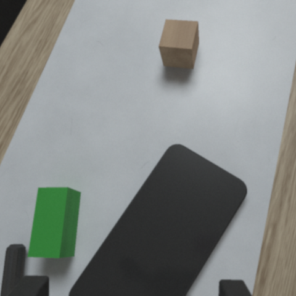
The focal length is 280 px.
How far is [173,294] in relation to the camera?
0.692ft

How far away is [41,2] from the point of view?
1.144 ft

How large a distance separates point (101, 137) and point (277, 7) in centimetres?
22.0

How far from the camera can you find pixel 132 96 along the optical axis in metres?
0.28

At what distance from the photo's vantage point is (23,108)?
0.30 metres

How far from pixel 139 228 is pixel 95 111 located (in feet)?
0.41

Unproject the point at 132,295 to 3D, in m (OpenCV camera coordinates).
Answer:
(-0.012, 0.113, 0.216)

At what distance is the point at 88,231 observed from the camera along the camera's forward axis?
0.812 feet

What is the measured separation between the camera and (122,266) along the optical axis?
8.84 inches

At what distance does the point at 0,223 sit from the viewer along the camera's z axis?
26.7 cm

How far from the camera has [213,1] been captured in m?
0.30

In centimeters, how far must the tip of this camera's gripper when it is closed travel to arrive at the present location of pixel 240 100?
18.4

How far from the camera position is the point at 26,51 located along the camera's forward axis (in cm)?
32.8

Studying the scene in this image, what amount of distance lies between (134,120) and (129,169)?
48 millimetres

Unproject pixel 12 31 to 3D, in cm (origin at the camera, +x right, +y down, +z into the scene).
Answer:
(-16.1, -13.9, 34.3)

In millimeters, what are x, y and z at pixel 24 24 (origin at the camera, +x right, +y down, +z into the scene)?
(-148, -148, 343)

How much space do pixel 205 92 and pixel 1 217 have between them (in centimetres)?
22.6

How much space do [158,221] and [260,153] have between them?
0.343 feet

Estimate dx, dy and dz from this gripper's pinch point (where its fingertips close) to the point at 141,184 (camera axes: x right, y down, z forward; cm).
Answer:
(0.2, -4.2, 10.1)

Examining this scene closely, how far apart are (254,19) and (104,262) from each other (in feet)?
0.88
